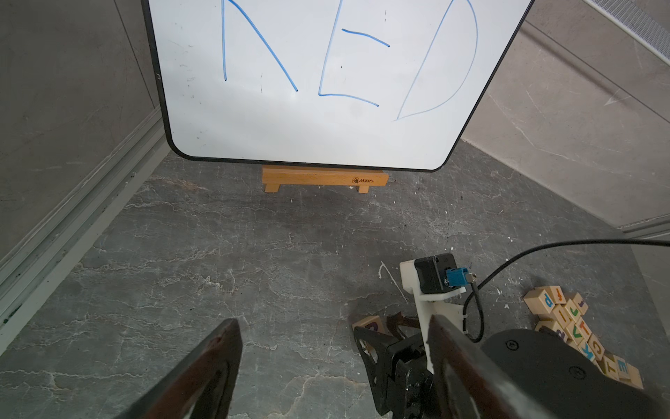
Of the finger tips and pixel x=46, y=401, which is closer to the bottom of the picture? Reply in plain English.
Pixel x=46, y=401 is closer to the bottom edge than the finger tips.
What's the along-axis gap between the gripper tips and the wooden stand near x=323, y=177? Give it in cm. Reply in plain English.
The approach-axis offset between the TCP and the wooden stand near x=323, y=177 is 24.4 cm.
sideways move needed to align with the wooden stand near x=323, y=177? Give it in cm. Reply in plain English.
Lining my fingers up with the wooden stand near x=323, y=177 takes a sideways move of 1.5 cm left.
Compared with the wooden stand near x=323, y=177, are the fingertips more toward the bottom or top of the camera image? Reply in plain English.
The fingertips are nearer the bottom of the camera image than the wooden stand near x=323, y=177.
